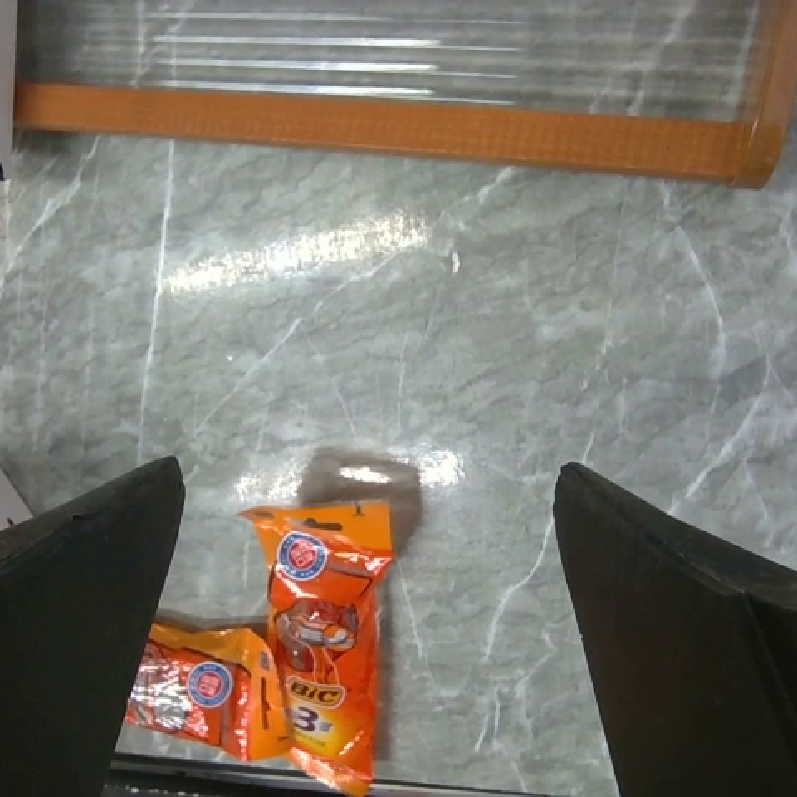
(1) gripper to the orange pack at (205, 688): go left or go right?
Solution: left
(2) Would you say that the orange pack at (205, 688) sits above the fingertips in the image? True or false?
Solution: false
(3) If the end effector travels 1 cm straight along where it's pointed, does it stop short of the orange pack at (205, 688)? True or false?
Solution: true
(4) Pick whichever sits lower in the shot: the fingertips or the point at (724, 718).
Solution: the point at (724, 718)
